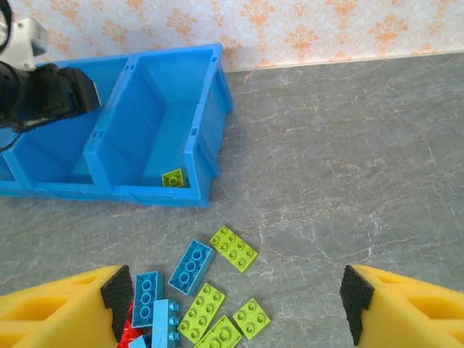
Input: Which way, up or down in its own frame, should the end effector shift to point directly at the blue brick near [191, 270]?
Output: Down.
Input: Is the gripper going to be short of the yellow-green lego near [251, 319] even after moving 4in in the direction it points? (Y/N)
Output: Y.
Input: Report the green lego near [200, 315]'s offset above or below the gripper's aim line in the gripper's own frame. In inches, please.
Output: Down 9.3in.
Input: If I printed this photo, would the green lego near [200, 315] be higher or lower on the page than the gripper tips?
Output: Lower.
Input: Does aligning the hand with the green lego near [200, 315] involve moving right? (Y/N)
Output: N.
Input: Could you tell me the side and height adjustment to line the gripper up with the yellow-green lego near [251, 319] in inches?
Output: Right 0.8in, down 8.9in.
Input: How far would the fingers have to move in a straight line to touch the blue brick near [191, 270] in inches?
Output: 11.8in.
